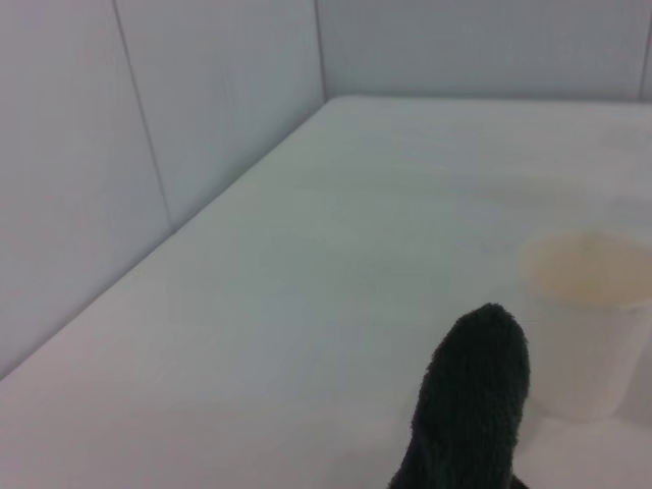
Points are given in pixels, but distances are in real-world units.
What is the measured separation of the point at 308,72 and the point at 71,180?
1.336 ft

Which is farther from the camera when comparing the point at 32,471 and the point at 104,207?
the point at 104,207

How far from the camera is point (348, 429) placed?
0.337m

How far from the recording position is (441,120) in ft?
2.370

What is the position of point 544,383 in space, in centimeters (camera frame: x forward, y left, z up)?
(33.1, -11.9, -7.2)

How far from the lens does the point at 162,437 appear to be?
1.121 ft

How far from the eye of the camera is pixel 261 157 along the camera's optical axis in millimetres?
689

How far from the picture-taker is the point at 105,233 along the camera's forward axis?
0.474 metres

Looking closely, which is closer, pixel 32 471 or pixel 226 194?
pixel 32 471

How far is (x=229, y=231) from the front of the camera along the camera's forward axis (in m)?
0.534

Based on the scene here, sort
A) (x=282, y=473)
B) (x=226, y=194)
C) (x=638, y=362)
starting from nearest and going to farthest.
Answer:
(x=282, y=473), (x=638, y=362), (x=226, y=194)

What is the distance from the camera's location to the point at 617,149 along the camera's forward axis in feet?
2.027

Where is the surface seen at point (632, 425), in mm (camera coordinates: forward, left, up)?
(327, -163, -93)

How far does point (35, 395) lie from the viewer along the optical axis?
14.86 inches

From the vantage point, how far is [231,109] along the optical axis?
61.7cm

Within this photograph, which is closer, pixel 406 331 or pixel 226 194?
pixel 406 331

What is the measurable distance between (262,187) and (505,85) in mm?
343

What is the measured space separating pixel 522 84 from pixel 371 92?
0.185 meters

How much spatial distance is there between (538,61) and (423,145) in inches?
7.29

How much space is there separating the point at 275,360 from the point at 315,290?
7.6 cm

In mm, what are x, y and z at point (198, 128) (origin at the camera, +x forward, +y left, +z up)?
(569, 111, 108)

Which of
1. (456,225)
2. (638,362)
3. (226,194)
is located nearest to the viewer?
(638,362)

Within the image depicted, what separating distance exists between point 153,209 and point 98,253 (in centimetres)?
7.1
